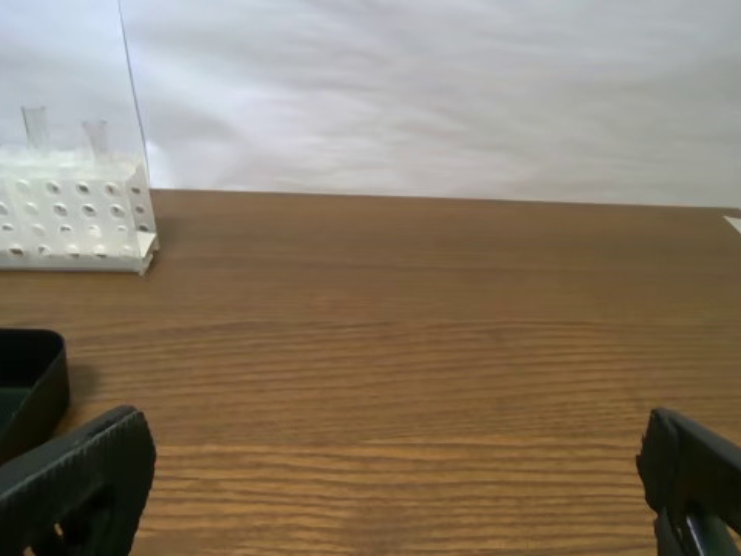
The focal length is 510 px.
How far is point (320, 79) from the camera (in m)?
0.551
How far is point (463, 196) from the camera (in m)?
0.648
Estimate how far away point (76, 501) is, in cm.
7.6
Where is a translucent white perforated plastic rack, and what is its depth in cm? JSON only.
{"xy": [11, 209], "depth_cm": 40.4}
